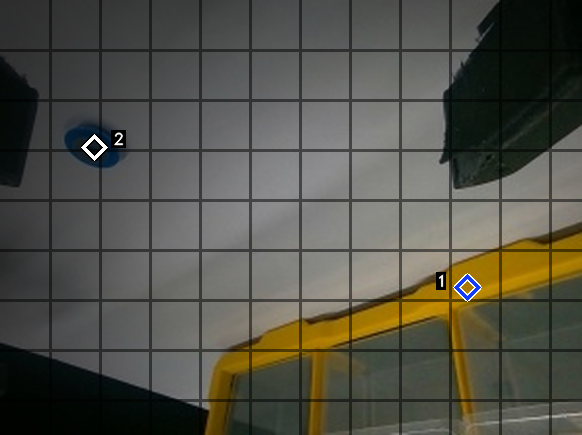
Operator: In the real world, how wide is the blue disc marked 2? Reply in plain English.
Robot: I'd estimate 1.2 inches.
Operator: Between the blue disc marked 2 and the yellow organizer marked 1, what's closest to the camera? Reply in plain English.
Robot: The blue disc is nearer the lens.
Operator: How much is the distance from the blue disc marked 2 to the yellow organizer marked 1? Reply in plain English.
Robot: Looks like 9.3 inches.
